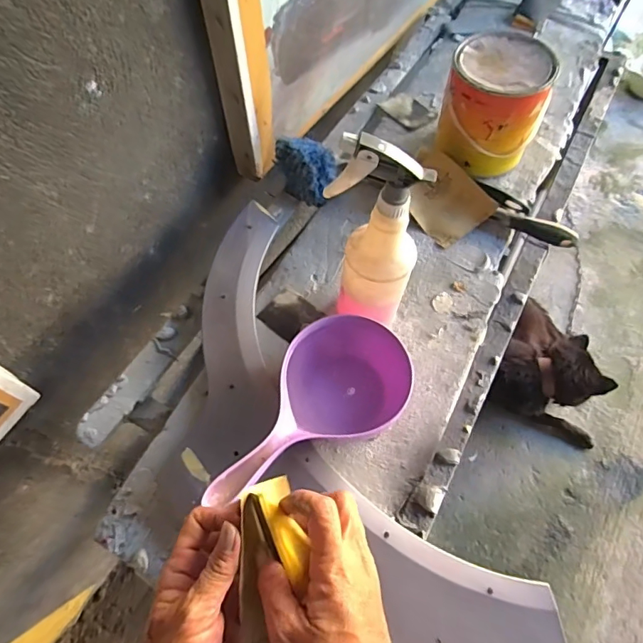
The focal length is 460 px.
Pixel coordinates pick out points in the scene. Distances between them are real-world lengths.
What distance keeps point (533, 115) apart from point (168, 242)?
63.1 centimetres

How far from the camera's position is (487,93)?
0.684 m

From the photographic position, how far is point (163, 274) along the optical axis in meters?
0.831

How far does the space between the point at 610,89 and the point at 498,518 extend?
1.169m

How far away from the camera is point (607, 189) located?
6.808 feet

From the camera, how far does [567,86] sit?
0.937 meters

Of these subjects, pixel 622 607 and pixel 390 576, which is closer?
pixel 390 576

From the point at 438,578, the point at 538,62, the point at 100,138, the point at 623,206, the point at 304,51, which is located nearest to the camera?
the point at 438,578

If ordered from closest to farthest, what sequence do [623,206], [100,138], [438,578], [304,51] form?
[438,578]
[100,138]
[304,51]
[623,206]

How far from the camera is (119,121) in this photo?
1.953 feet

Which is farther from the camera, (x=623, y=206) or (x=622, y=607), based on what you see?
(x=623, y=206)

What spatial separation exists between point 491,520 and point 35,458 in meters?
1.220

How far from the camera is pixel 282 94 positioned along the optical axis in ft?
2.578

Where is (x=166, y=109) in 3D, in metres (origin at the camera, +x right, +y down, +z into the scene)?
(-0.219, -0.301, 0.654)

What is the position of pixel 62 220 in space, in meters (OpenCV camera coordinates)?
(-0.334, -0.131, 0.594)

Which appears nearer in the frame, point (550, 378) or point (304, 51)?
point (304, 51)

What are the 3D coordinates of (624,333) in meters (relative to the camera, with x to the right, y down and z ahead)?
(1.121, 0.043, 1.708)

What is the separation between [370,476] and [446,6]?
1.119m

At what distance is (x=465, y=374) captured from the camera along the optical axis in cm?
64.1

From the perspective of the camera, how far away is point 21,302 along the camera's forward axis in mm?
604

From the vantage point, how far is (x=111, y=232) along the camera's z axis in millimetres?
676

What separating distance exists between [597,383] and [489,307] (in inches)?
34.56

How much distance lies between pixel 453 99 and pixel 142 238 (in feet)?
1.778
